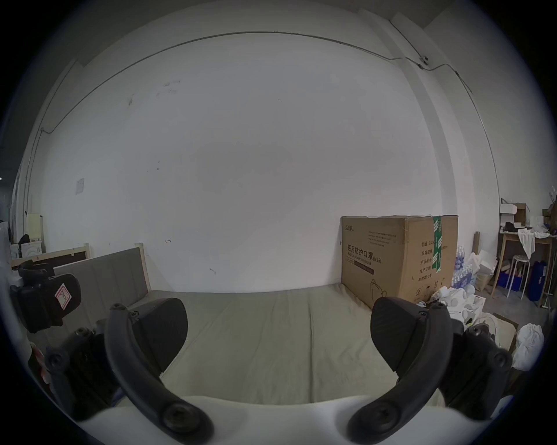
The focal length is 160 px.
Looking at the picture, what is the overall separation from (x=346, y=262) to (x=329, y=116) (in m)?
1.120

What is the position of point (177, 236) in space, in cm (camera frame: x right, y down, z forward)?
(-70.8, 9.7, 102.1)

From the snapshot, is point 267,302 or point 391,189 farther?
point 391,189

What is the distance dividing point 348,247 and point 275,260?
19.65 inches

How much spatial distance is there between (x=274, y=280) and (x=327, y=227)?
0.525 m

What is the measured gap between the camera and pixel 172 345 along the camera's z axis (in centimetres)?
6.1

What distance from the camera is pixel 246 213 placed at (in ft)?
3.486

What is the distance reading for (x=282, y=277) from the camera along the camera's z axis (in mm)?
1094

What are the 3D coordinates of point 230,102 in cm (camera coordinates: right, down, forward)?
(-37.0, -93.4, 102.2)

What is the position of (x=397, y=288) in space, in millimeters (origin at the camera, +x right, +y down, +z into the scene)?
(510, 282, 551)

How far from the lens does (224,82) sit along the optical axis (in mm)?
1007

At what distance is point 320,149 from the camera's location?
1093 millimetres

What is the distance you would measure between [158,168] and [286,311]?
1.317 m

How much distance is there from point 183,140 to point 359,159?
1.342 meters

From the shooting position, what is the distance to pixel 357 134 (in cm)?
111.5

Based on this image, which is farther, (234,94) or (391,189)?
(391,189)

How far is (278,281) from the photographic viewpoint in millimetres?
1092

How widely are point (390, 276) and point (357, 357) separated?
14.88 inches

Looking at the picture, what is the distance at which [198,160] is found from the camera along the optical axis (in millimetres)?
1018

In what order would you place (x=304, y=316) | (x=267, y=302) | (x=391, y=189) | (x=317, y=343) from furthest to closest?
1. (x=391, y=189)
2. (x=267, y=302)
3. (x=304, y=316)
4. (x=317, y=343)

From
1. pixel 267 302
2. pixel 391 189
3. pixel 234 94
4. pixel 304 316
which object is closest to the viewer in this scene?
pixel 304 316

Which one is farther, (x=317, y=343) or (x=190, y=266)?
(x=190, y=266)

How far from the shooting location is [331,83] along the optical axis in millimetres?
1082
